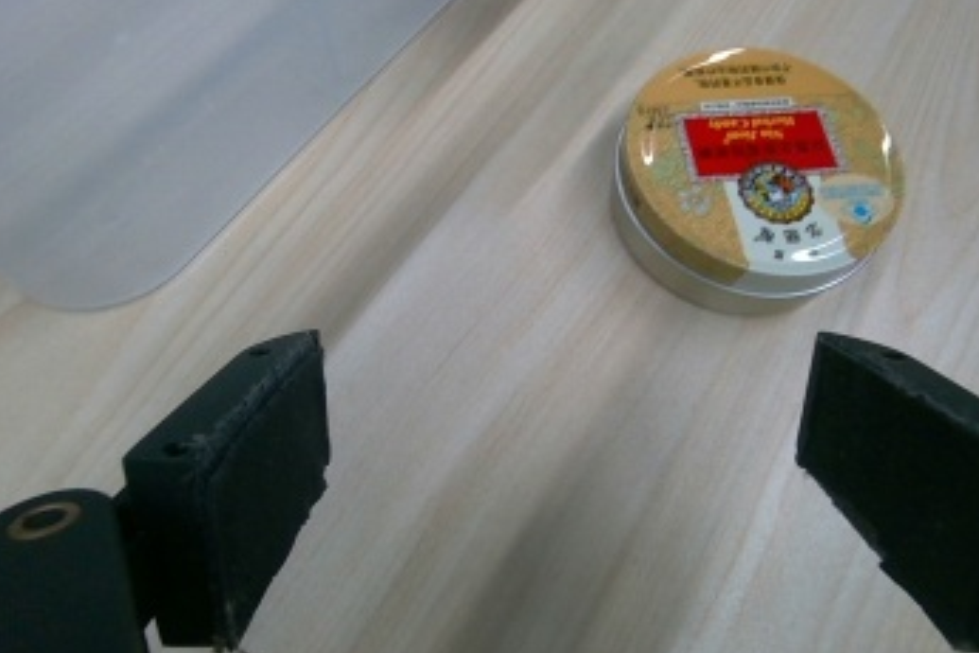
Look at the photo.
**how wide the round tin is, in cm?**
6.9 cm wide.

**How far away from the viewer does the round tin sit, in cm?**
Roughly 14.9 cm from the viewpoint.

